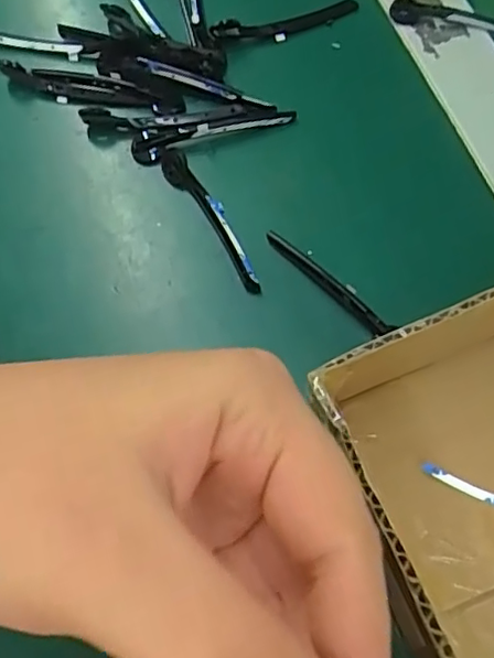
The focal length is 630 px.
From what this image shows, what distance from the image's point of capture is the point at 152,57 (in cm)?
28.7

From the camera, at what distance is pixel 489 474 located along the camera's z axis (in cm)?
22.1

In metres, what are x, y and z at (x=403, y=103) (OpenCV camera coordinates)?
(0.074, -0.107, 0.293)

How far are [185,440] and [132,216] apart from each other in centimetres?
16.4

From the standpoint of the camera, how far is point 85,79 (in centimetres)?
28.7

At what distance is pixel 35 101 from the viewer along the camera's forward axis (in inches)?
11.80

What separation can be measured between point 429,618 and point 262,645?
76 millimetres

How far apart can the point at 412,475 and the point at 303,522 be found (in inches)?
4.16

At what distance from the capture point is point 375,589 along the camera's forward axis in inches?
4.87

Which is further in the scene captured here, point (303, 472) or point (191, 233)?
point (191, 233)

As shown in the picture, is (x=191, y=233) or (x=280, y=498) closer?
(x=280, y=498)

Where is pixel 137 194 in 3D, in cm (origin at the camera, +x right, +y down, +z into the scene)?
(-4.8, -5.9, 27.4)

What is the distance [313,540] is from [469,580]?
11.1 centimetres

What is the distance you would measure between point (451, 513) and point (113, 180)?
0.190 metres

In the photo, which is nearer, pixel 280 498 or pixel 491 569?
pixel 280 498

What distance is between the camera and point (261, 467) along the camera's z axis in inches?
5.11

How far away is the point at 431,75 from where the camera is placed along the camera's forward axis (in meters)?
0.293

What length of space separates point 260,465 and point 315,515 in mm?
15

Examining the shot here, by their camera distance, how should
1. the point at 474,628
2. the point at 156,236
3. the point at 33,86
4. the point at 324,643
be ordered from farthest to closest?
the point at 33,86
the point at 156,236
the point at 474,628
the point at 324,643

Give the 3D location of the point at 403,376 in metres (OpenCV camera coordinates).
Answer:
(0.058, 0.017, 0.234)

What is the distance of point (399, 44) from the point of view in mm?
298

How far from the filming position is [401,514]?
21.7 cm

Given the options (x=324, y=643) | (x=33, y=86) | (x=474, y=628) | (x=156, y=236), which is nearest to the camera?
(x=324, y=643)
